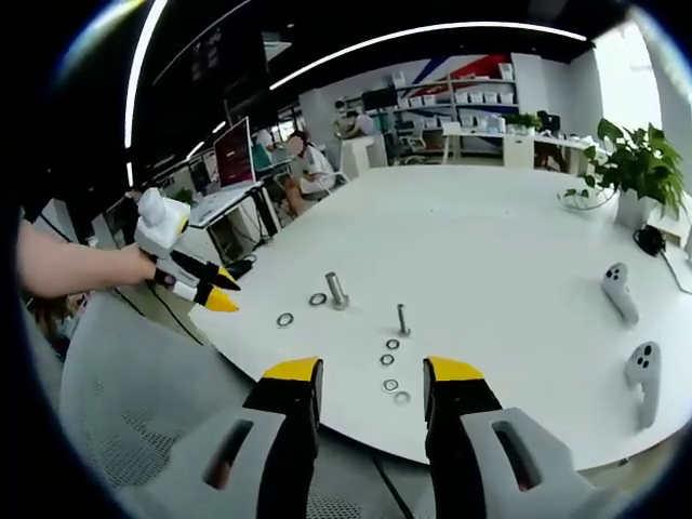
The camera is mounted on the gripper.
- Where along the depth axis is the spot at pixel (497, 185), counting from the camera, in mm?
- Maybe 732 millimeters.
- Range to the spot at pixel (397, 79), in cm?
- Somewhere near 415.6 centimeters.
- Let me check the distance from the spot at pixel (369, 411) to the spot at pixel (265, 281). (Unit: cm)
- My estimate is 40.0 centimeters.
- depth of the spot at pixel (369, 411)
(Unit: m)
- I'd say 0.233 meters.
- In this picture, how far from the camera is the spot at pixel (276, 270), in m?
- I'd say 0.551 meters.
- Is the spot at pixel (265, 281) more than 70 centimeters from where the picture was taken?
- no
